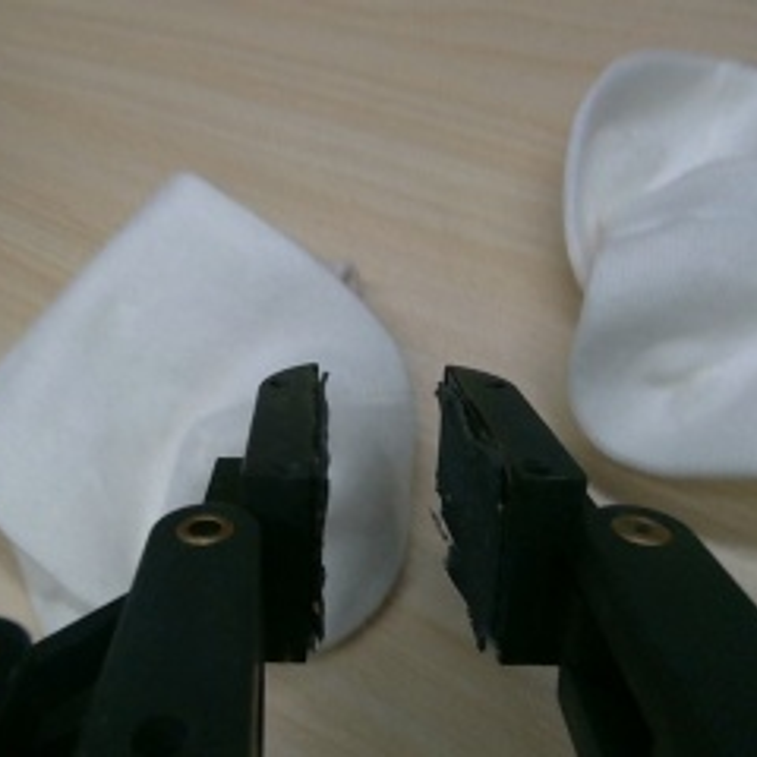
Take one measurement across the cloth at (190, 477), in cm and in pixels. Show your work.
True span ~ 8.1 cm
Edge pixels: (44, 624), (360, 307)
Apparent span = sqrt((360 - 44)**2 + (624 - 307)**2) = 448 px
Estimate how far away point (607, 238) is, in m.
0.14
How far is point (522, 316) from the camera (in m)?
0.15
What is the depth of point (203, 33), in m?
0.22
